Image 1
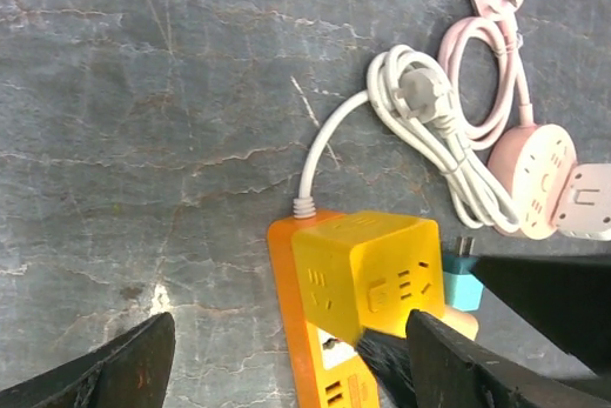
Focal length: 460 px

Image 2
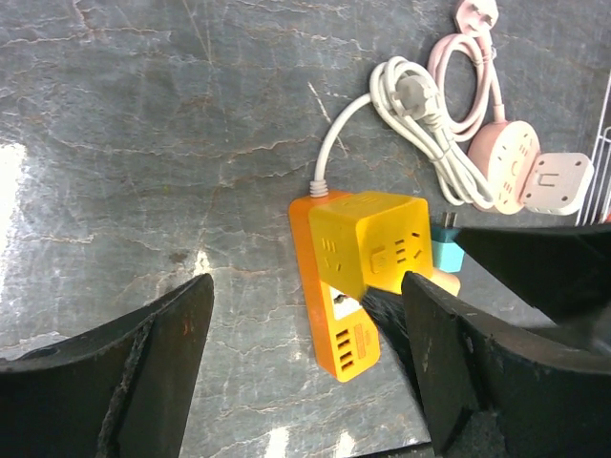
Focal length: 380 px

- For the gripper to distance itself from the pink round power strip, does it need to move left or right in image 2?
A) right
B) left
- B
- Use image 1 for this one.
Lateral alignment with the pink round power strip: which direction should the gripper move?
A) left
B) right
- B
